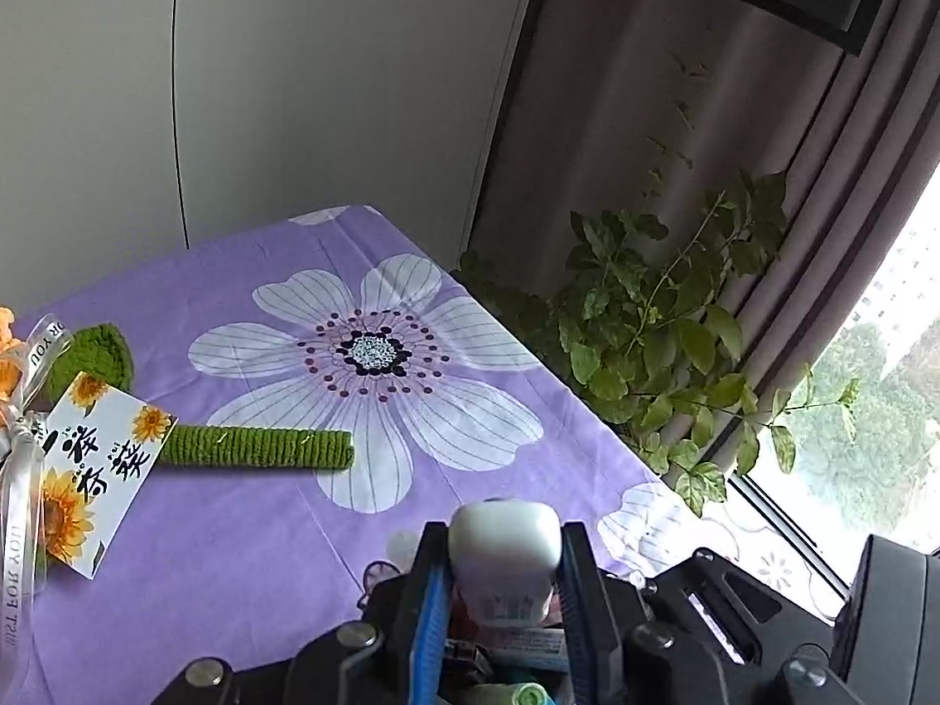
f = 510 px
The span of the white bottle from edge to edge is 24 mm.
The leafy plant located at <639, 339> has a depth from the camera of 622 mm.
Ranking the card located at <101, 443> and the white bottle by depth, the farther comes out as the card.
